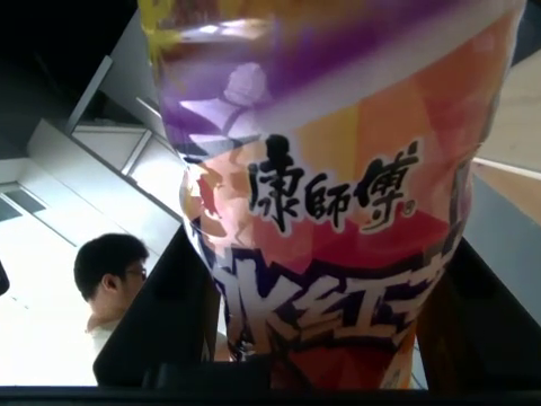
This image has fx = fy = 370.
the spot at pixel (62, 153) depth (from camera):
105.2 inches
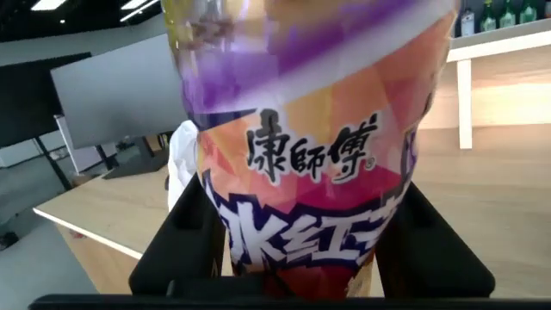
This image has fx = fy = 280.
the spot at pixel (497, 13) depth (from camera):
58.2 inches
